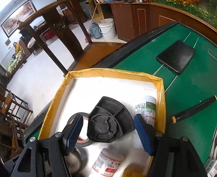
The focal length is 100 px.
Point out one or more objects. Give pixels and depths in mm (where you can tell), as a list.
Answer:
- box [109,72]: 160 mm
- black gold-tipped tube [193,109]
- black phone [176,57]: 193 mm

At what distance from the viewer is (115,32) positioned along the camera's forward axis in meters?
1.60

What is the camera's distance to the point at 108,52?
26.76 inches

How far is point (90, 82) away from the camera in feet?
0.62

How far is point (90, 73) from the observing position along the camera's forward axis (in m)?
0.18

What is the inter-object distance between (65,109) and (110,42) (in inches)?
28.29

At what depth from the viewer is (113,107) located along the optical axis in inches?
5.38

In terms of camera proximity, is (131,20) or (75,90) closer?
(75,90)

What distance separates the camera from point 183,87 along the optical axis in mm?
159

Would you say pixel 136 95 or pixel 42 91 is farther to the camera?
pixel 42 91

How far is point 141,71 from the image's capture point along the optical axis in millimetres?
204

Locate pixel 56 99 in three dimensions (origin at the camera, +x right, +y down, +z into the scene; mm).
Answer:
(-102, 21, 165)

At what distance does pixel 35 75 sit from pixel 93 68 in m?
2.35

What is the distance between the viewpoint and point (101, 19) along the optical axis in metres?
1.59

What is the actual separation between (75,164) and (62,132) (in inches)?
3.88

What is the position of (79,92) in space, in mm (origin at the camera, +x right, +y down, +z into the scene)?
(-60, 8, 192)

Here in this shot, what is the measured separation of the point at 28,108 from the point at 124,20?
2.19 metres

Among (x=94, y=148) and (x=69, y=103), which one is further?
(x=69, y=103)
